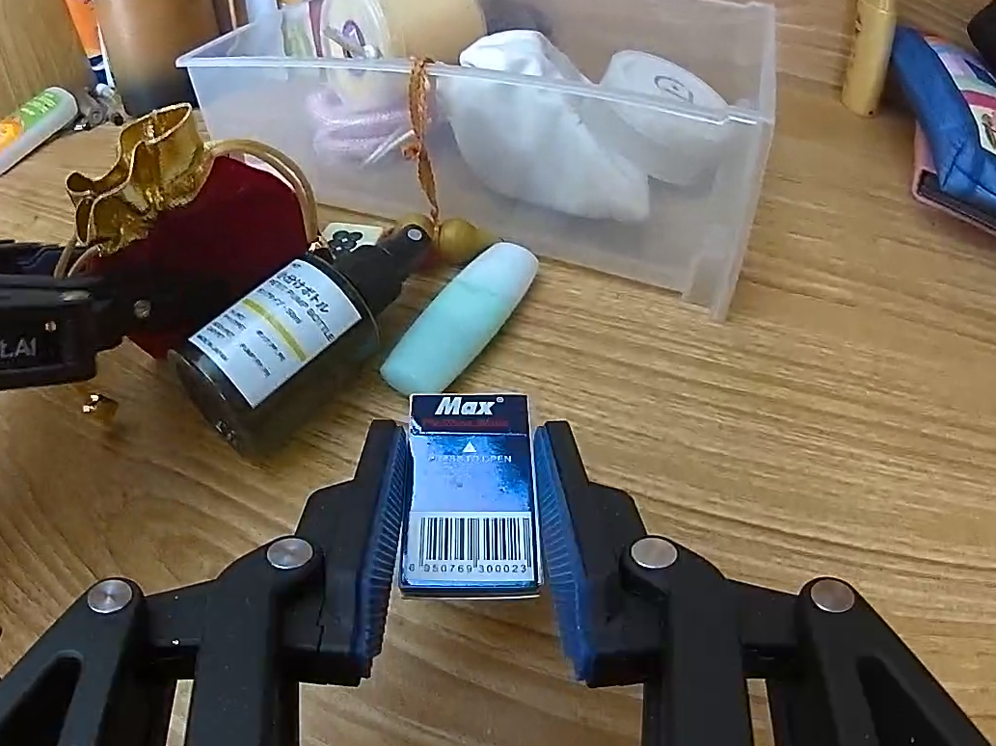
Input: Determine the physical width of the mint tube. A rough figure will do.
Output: Approx. 2 cm
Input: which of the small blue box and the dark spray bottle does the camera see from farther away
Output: The dark spray bottle
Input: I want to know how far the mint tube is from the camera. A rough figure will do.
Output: Approx. 19 cm
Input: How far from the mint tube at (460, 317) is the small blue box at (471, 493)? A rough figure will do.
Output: Approx. 9 cm
